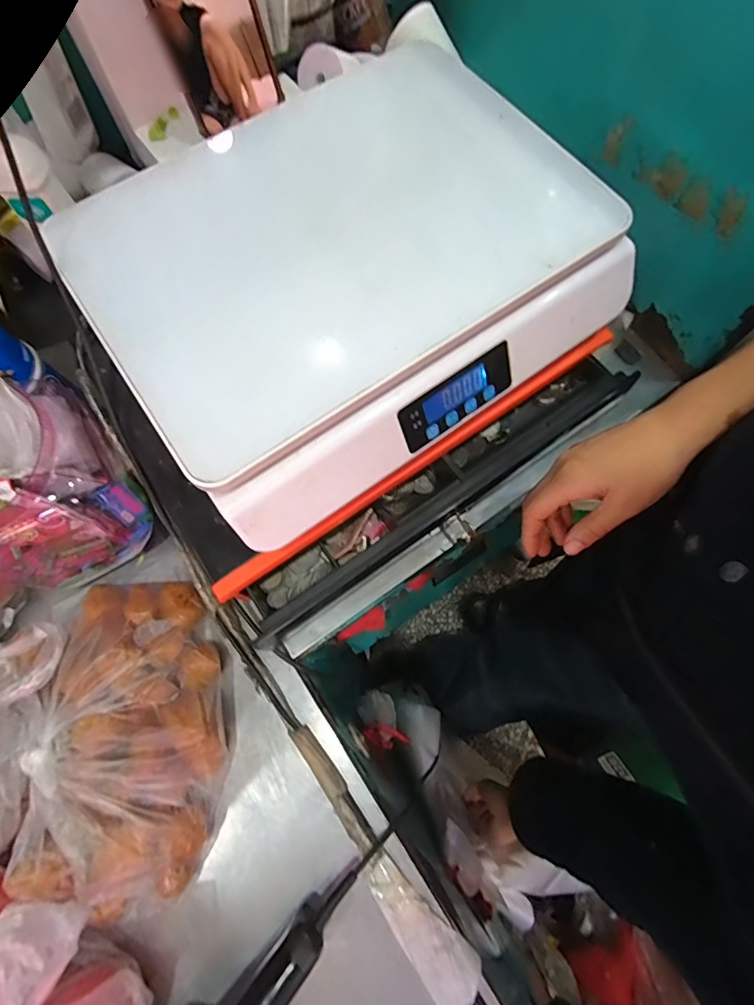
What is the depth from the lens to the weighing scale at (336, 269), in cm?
36.1
